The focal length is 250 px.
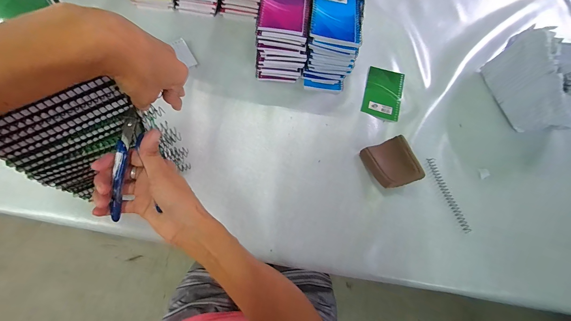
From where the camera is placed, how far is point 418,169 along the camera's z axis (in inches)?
17.56

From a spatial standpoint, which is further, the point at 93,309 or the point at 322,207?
the point at 93,309

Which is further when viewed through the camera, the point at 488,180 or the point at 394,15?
the point at 394,15

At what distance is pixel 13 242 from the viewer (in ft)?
3.790

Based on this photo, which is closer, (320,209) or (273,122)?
(320,209)

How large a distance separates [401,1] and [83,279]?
1602 mm

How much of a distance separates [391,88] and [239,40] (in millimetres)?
359

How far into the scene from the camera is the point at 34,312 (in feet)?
3.515

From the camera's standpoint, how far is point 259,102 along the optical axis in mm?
517

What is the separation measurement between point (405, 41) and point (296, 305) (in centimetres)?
62.5

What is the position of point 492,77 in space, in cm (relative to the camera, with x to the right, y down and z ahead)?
(46.0, -18.5, 56.5)

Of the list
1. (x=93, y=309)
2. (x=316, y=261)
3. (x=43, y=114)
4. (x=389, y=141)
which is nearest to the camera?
(x=43, y=114)

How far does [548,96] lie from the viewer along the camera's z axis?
469 mm

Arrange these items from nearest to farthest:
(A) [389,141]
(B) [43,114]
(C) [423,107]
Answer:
(B) [43,114] < (A) [389,141] < (C) [423,107]

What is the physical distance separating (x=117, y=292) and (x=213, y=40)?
3.818 feet

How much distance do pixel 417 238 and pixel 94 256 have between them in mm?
1351

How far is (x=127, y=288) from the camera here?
3.678ft

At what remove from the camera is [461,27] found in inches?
25.82

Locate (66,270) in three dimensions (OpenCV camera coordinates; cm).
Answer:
(-97.7, 49.3, 113.4)

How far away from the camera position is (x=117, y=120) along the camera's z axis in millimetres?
288

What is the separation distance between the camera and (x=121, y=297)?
3.634 feet

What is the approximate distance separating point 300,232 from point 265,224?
61 mm

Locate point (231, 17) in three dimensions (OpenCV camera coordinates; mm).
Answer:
(-128, -341, 607)
